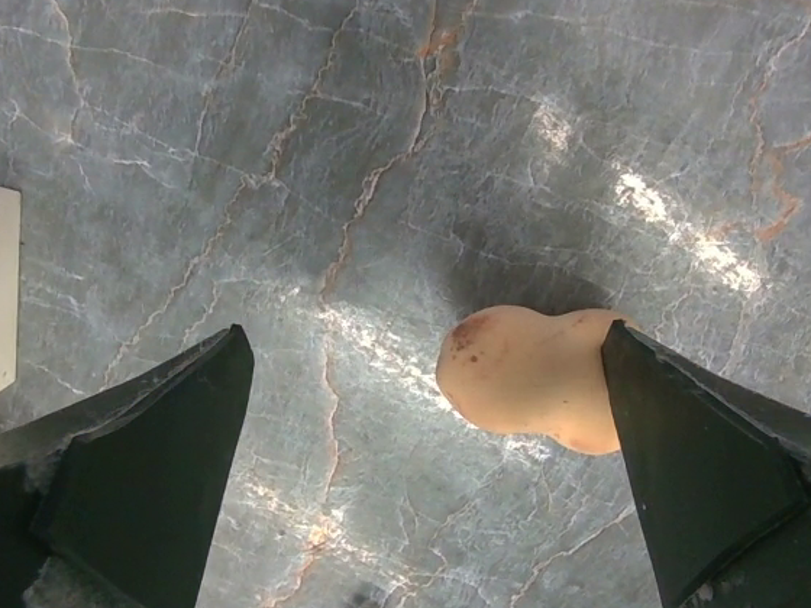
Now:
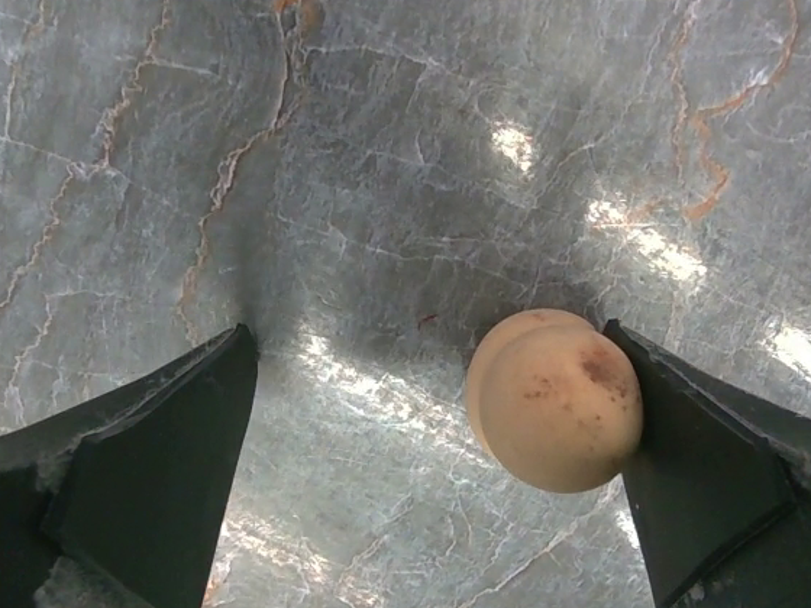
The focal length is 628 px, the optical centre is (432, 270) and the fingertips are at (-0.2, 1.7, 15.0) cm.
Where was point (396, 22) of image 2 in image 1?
[518, 68]
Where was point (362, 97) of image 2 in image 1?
[486, 129]
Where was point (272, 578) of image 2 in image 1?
[378, 529]
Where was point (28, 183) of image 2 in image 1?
[209, 190]
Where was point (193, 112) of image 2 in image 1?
[346, 136]
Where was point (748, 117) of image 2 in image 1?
out of view
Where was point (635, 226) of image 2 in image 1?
[711, 244]
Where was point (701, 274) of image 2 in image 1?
[768, 287]
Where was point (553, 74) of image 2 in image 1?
[648, 114]
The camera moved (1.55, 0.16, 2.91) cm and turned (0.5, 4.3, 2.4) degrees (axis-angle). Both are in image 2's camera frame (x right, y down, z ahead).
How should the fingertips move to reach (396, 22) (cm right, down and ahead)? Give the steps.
In image 1: (518, 68)
Lens distortion: small
Corrected for the turn = (518, 68) rotated by (-0.5, -4.3, -2.4) degrees = (462, 73)
Shift in x = 462 - 396 = 66 px
Pixels from centre = 462 - 432 = 30 px
Depth = (focal length × move right - pixels from centre × move ahead) / shift = (628 × 1.55 - 30 × 2.91) / 66 = (973.4 - 87.3) / 66 = 886.1 / 66 = 13.4 cm
Right of the camera = (x - centre x) × depth / focal length = (396 - 432) × 13.4 / 628 = -0.8 cm
Down from the camera = (y - centre y) × depth / focal length = (22 - 270) × 13.4 / 628 = -5.3 cm
Offset = (right, down, depth) - fingertips = (-0.8, -5.3, 13.4) - (-0.2, 1.7, 15.0) = (-0.6, -7.0, -1.6) cm
If I closed now, would that point be between the fingertips? no
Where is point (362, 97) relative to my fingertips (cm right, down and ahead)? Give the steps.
In image 1: (486, 129)
Lens distortion: small
Corrected for the turn = (486, 129) rotated by (-0.5, -4.3, -2.4) degrees = (433, 134)
Shift in x = 433 - 362 = 71 px
Pixels from centre = 433 - 432 = 1 px
Depth = (focal length × move right - pixels from centre × move ahead) / shift = (628 × 1.55 - 1 × 2.91) / 71 = (973.4 - 2.91) / 71 = 970.49 / 71 = 13.7 cm
Right of the camera = (x - centre x) × depth / focal length = (362 - 432) × 13.7 / 628 = -1.5 cm
Down from the camera = (y - centre y) × depth / focal length = (97 - 270) × 13.7 / 628 = -3.8 cm
Offset = (right, down, depth) - fingertips = (-1.5, -3.8, 13.7) - (-0.2, 1.7, 15.0) = (-1.3, -5.5, -1.3) cm
If I closed now, would that point be between the fingertips? no
